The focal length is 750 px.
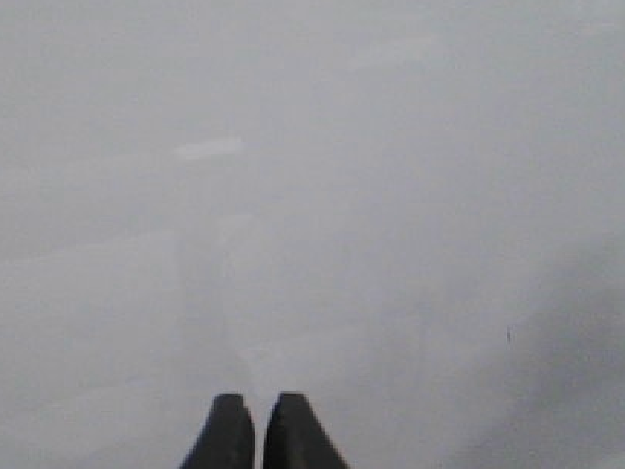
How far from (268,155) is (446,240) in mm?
99

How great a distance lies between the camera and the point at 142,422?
10.95 inches

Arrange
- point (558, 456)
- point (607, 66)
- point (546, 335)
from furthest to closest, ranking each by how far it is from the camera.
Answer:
point (558, 456) > point (546, 335) > point (607, 66)

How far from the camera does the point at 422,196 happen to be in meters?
0.318

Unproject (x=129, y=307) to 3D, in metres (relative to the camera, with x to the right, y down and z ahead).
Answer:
(-0.065, 0.026, 0.262)

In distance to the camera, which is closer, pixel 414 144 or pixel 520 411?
pixel 414 144

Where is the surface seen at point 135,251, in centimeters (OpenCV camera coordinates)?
(-6.1, 0.6, 25.8)

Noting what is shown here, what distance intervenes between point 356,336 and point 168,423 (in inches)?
3.41

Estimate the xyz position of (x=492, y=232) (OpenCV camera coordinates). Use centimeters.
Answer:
(8.0, -0.1, 34.4)

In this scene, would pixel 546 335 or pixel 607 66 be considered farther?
pixel 546 335

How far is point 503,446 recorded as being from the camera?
39.1 cm

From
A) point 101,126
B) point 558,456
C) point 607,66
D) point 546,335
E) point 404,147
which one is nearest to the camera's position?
point 101,126

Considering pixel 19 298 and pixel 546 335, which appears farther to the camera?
pixel 546 335

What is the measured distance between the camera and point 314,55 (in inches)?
10.75

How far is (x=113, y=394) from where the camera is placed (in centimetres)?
26.8

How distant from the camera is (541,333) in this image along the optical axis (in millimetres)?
381

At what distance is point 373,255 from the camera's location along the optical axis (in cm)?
31.3

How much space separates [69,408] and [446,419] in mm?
183

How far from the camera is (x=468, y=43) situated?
308 mm

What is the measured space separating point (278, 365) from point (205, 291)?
49 mm

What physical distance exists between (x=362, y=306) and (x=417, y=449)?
0.087 meters

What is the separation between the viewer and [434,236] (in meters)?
0.327

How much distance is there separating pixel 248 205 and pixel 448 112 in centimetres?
9.6
